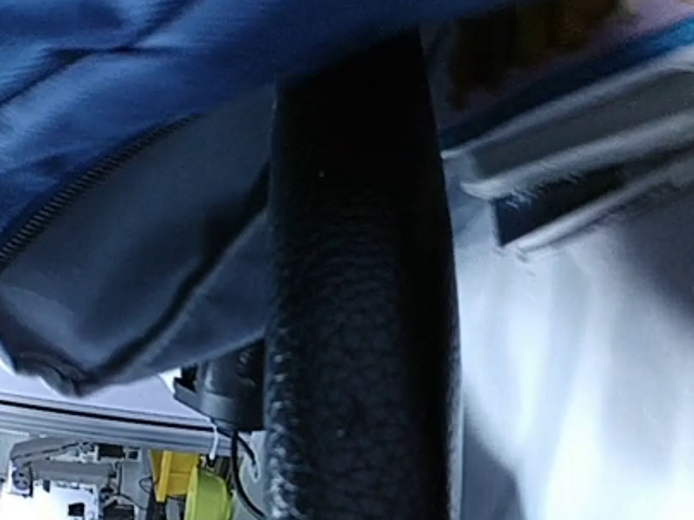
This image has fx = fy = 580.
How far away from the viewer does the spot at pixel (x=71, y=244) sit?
14.0 cm.

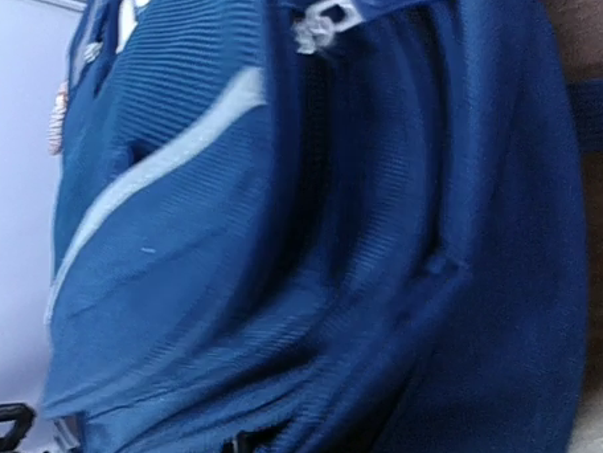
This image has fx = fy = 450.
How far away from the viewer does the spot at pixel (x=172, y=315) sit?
10.0 cm.

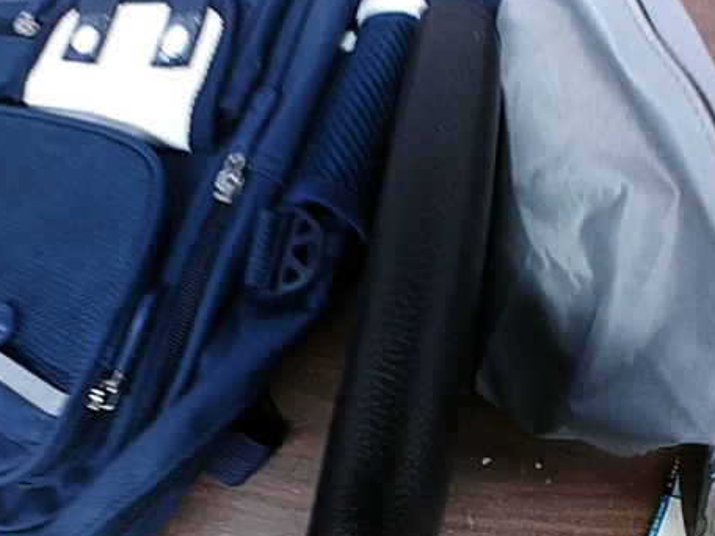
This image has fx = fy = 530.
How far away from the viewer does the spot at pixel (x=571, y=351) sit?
14.8 cm.

